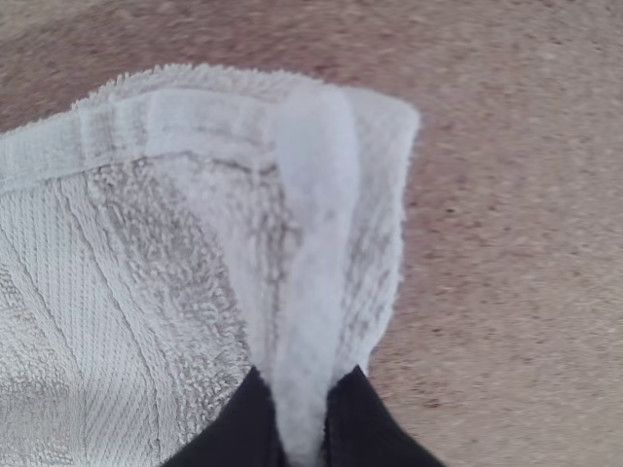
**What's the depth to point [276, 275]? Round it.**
4 inches.

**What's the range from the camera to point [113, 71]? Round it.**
4 inches.

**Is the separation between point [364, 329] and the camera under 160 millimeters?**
Yes.

